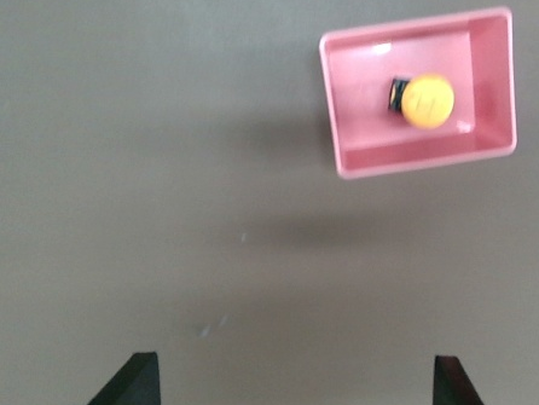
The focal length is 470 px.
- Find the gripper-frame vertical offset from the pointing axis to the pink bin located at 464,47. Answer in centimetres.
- The up/down move of the end effector in its own frame that lines it up with the pink bin located at 464,47 is 16 centimetres up.
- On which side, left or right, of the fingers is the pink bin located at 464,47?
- Going by the photo, right.
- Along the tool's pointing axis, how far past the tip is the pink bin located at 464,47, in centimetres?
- 27 centimetres more.
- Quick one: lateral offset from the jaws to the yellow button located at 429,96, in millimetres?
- For the yellow button located at 429,96: 85 millimetres to the right.
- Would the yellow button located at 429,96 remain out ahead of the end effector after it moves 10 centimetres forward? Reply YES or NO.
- YES
